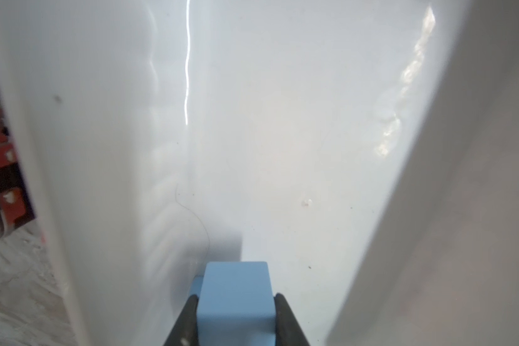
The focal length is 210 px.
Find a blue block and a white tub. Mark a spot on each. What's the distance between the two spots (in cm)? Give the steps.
Blue block: pixel (235, 309), depth ≈ 7.4 cm
White tub: pixel (262, 125), depth ≈ 9.6 cm
Offset in the image plane ≈ 6.7 cm
Depth offset = 9.6 - 7.4 = 2.2 cm
Straight-line distance = √(offset in the image plane² + depth offset²) = √(6.7² + 2.2²) = 7.1 cm
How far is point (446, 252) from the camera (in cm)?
10.7
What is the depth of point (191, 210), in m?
0.118
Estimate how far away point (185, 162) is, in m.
0.107
